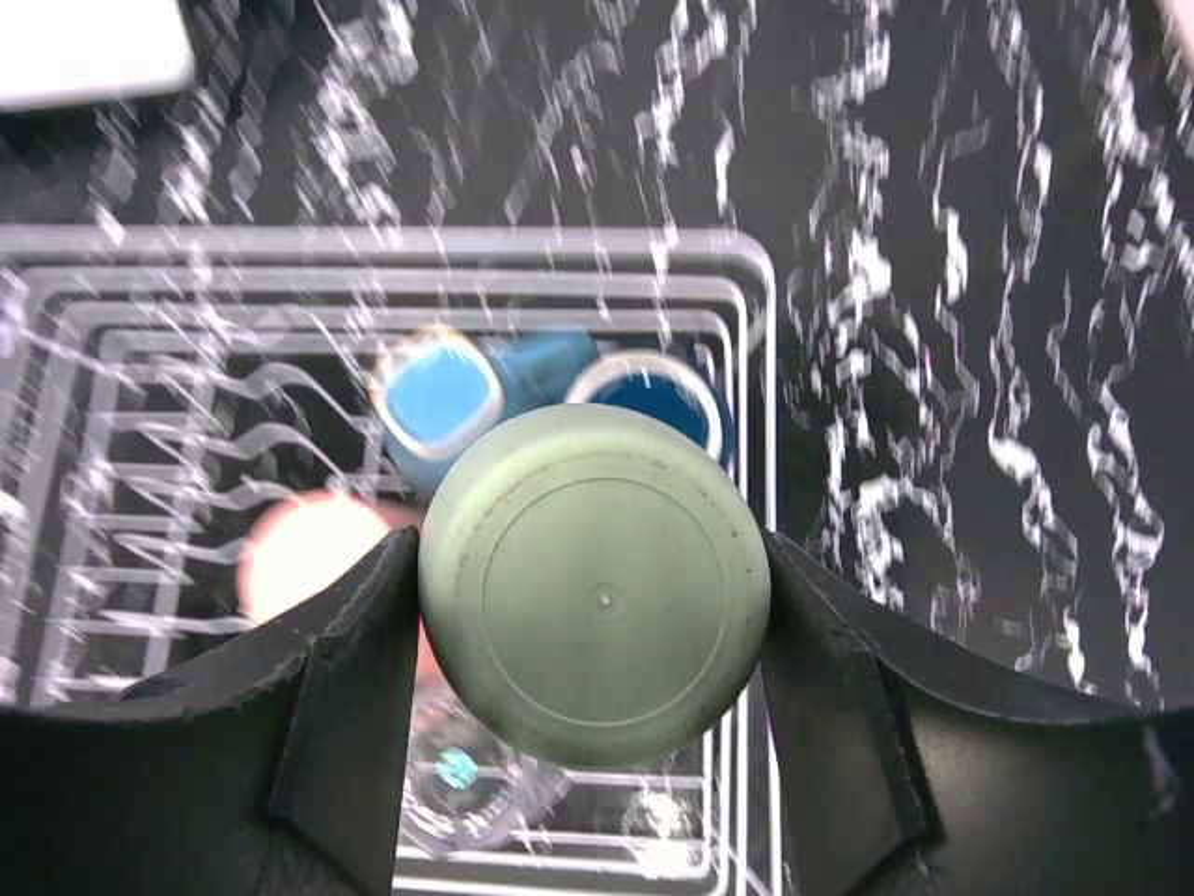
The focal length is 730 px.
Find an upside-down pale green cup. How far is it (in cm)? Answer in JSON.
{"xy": [597, 583], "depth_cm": 11.3}
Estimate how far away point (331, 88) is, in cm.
49.3
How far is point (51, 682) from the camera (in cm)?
41.9
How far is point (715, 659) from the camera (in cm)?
11.6
